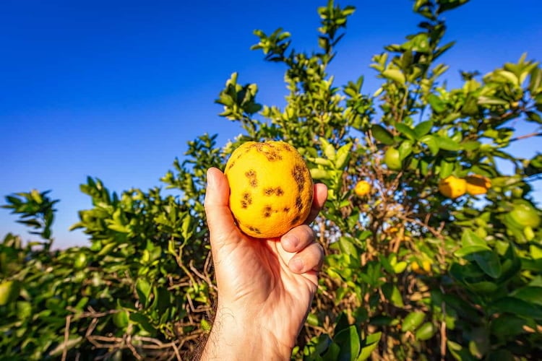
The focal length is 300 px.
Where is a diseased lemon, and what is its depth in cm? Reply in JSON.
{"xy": [268, 188], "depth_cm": 22.4}
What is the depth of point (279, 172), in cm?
22.8
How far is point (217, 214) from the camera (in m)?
0.245
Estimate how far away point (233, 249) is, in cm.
26.2
